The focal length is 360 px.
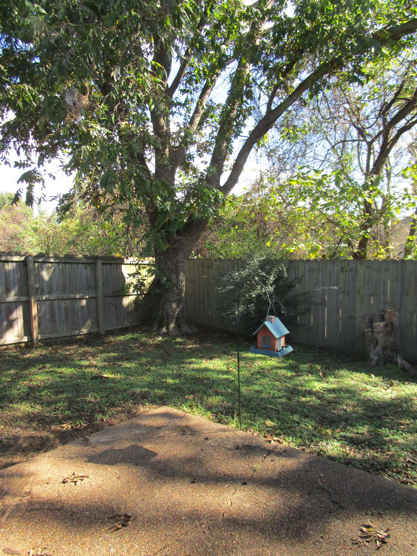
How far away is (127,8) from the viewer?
210 inches

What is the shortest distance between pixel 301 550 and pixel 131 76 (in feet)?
21.9

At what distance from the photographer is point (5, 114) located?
7727 millimetres

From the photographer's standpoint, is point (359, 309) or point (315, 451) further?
point (359, 309)

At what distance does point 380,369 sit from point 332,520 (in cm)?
402

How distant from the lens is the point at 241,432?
12.3 ft

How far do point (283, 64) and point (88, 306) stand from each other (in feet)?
22.9

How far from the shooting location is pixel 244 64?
26.9ft

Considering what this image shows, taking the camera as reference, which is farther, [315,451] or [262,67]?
[262,67]

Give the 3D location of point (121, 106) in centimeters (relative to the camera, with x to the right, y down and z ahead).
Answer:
(-169, -331, 694)

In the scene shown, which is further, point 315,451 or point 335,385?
point 335,385

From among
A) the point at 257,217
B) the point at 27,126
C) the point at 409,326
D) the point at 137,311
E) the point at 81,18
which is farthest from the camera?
the point at 257,217

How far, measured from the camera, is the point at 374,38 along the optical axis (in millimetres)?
7469

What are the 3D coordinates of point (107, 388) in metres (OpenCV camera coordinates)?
(-1.38, 1.51, 4.91)

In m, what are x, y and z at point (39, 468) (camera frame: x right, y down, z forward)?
(-1.42, 1.61, 3.03)

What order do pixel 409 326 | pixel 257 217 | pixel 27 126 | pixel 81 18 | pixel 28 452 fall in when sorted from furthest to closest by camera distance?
pixel 257 217, pixel 27 126, pixel 409 326, pixel 81 18, pixel 28 452

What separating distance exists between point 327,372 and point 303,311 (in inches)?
72.2

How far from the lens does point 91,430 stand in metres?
3.77

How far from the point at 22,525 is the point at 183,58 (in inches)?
312

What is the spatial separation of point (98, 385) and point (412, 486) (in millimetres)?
3861

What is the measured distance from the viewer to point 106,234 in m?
13.7

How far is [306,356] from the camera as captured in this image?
6.71 meters

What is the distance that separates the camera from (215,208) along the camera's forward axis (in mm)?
7258
